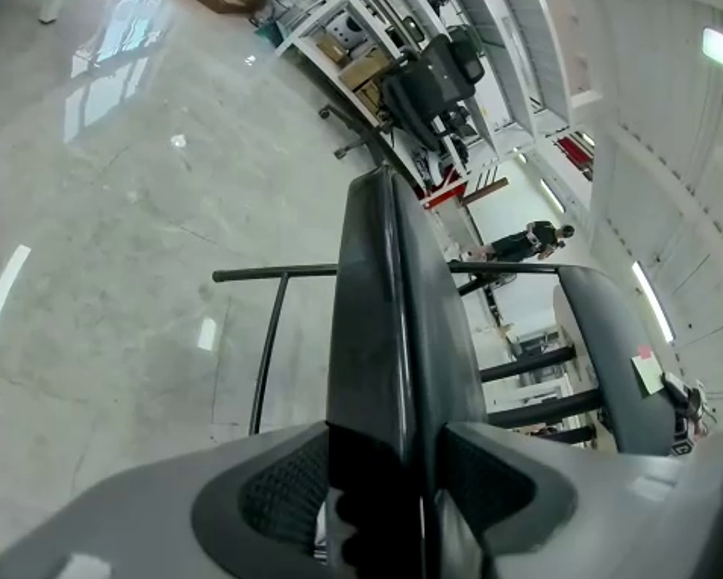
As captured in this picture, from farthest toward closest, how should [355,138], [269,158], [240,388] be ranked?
[355,138], [269,158], [240,388]

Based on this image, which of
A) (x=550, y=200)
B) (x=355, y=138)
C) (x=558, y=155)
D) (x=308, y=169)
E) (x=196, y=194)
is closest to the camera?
(x=196, y=194)

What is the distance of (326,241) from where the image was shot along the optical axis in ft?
2.991

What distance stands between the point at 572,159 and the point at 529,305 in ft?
12.443

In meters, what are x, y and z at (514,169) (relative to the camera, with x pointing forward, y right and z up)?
(5.528, 4.341, 3.675)

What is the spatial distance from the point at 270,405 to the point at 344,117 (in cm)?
163.6

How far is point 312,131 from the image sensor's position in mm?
1192

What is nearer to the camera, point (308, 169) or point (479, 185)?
point (308, 169)

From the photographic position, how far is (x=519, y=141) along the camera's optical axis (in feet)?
6.354

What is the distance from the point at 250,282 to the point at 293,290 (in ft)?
0.454

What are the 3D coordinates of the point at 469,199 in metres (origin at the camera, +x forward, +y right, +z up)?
(5.184, 2.606, 2.303)

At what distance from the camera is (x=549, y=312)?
13.357 ft

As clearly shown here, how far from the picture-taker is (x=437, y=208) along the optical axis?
3059mm

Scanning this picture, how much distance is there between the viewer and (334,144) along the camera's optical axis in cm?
132.3

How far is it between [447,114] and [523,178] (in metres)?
5.355

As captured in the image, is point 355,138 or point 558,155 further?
point 558,155

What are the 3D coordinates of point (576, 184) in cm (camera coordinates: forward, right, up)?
(344.2, 439.5, 238.6)

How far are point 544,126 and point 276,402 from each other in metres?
3.211

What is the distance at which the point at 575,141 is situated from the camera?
12.708 feet

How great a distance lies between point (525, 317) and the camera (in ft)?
14.405

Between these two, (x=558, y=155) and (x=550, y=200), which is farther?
(x=550, y=200)

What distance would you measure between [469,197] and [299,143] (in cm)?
531.3

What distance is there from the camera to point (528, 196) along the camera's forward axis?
5.057m
